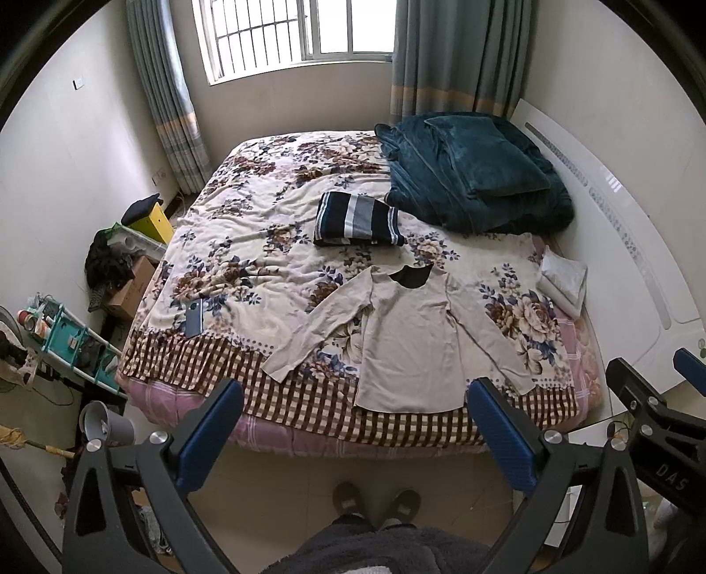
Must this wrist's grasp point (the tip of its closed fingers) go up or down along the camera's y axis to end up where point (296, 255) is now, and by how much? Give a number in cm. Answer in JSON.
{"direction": "up", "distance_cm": 18.1}

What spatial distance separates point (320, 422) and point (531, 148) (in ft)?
5.006

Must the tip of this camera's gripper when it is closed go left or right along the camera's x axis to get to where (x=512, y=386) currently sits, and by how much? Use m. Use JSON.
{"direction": "right", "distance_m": 0.455}

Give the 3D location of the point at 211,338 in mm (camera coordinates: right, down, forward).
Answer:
(-459, 134, 758)

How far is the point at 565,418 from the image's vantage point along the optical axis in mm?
582

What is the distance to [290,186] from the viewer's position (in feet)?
3.930

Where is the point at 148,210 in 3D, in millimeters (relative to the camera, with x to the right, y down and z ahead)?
(-1418, -587, 1356)

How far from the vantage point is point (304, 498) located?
96.1 centimetres

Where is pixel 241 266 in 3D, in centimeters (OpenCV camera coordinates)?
(-41.9, -11.1, 91.2)

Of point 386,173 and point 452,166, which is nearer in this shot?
point 452,166

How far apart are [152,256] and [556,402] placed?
2263 mm

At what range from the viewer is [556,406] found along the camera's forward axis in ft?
1.992

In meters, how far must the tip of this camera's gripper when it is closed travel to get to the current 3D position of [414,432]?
0.590

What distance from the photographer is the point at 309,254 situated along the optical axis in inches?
37.32

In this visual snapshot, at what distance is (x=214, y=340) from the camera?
75.3 cm

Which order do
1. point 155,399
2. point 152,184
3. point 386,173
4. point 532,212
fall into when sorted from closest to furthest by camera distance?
point 155,399, point 532,212, point 386,173, point 152,184

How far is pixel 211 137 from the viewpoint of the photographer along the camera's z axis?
172.5 cm

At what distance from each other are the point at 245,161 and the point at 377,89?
3.361ft

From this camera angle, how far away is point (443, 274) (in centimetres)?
88.4

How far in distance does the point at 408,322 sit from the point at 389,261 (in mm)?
240

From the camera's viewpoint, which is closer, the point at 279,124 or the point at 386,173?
the point at 386,173

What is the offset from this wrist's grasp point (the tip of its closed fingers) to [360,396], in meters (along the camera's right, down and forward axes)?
(0.012, 0.221, 0.525)

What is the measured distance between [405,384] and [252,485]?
0.956m

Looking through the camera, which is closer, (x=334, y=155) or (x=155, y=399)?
(x=155, y=399)

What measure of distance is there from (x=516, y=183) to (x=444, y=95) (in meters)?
1.003

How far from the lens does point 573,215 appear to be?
0.887 m

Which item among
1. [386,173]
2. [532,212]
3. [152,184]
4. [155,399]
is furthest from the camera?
[152,184]
